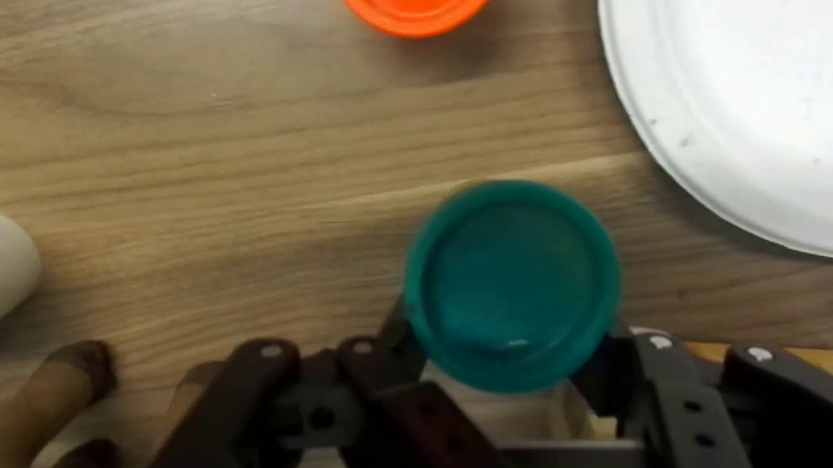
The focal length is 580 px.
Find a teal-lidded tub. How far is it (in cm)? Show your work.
Position in the image: (513, 283)
Endpoints: (404, 286), (620, 286)
Apparent size = 620 - 404 = 216 px
Real size: about 5.0 cm
Distance from the camera = focal length * real size / apparent size = 580 * 5.0 / 216 = 13.4 cm
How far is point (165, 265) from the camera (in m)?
0.260
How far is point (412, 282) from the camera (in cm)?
13.9
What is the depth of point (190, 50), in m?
0.226
